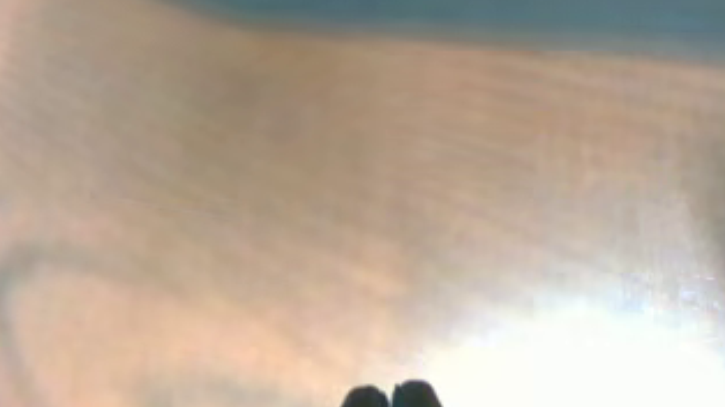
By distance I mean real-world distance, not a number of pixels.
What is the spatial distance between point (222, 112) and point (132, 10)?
0.065 metres

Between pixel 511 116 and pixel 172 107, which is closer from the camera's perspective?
pixel 511 116

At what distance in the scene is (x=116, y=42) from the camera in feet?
0.863

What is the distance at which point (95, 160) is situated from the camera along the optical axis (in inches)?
10.39

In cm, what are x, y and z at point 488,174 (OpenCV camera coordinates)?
(2.8, -0.7, 16.5)

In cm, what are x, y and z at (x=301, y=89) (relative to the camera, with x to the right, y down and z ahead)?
(-1.7, -3.1, 20.4)

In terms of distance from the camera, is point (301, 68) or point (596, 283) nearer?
point (596, 283)

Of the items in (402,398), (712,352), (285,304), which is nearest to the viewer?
(402,398)

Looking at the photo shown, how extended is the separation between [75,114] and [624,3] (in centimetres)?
21.7

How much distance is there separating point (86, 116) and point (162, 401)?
0.108 metres

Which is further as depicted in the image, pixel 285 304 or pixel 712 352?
pixel 285 304

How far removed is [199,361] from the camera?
0.219m

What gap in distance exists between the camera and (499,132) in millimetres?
164

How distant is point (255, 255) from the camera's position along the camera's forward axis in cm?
21.0

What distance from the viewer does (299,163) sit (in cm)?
20.2

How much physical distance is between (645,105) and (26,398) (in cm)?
23.9

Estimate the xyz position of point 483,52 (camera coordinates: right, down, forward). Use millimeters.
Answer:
(28, -34, 168)

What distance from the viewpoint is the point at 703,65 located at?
138mm

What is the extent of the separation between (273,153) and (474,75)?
65 millimetres

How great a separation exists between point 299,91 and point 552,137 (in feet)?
0.251

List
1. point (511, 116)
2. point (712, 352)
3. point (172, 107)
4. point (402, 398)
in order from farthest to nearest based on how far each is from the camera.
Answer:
point (172, 107) → point (511, 116) → point (712, 352) → point (402, 398)

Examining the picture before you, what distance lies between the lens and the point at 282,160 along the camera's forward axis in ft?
0.675

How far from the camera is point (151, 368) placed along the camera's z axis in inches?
9.20
